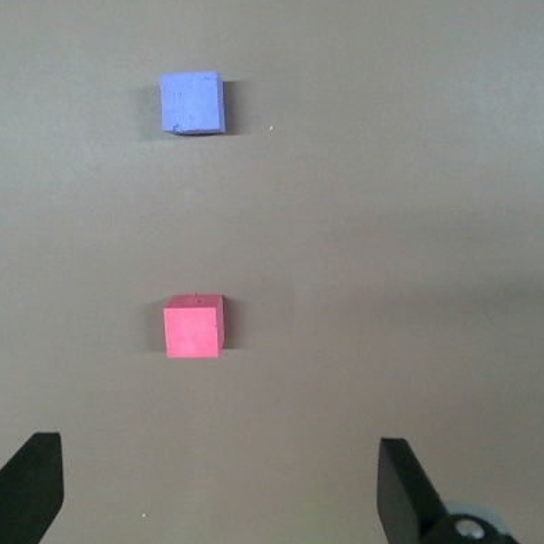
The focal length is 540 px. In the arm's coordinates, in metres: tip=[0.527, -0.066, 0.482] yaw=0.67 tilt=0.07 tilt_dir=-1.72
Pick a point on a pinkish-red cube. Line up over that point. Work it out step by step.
Pinkish-red cube: at (194, 328)
Spot straight below the gripper: (268, 260)
Gap right in the image ≈ -0.082 m
Gap up in the image ≈ -0.069 m
Image right, in the arm's axes = (cos(yaw), sin(yaw)) = (cos(0.67), sin(0.67)) = (0.784, 0.621)
Image up, in the arm's axes = (-sin(yaw), cos(yaw)) = (-0.621, 0.784)
Move = gap right × image right + gap up × image up = -0.082 × (0.784, 0.621) + (-0.069) × (-0.621, 0.784) = (-0.021, -0.105) m
Target = tip + move = (0.527, -0.066) + (-0.021, -0.105) = (0.506, -0.171) m
Distance to move = √((-0.021)² + (-0.105)²) = 0.107 m
Lined up before moving (within 0.02 m)? 0.107 ≥ 0.02, so no
